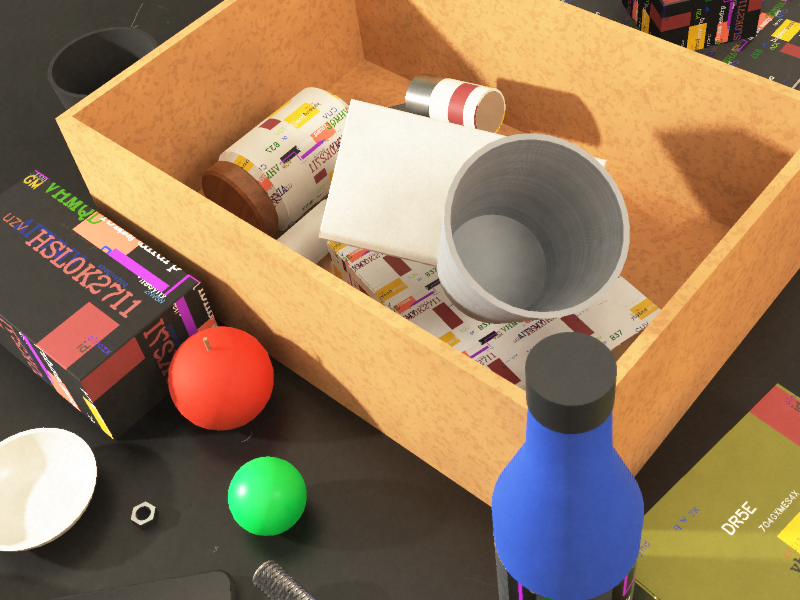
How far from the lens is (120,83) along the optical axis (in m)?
0.66

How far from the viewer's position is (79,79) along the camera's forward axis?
737 millimetres

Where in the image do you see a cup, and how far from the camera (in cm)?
(531, 231), 56.4 cm

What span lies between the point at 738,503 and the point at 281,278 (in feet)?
0.86

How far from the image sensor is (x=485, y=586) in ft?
1.79

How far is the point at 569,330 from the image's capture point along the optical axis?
0.60 meters

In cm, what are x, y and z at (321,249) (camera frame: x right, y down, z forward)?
(-5.1, -3.3, 68.4)

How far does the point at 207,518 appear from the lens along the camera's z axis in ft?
1.93

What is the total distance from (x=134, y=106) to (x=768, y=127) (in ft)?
1.28

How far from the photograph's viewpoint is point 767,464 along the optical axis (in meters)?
0.53

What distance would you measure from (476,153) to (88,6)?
578 mm

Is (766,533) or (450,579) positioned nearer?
(766,533)

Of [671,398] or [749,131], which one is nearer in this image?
[671,398]

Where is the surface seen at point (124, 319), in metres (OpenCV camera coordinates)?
(-0.159, 0.011, 0.606)

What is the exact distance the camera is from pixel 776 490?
523mm

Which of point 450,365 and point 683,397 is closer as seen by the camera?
point 450,365

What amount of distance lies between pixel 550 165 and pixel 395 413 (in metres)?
0.16

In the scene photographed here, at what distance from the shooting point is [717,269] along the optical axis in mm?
512

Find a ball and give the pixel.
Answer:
[267,496]
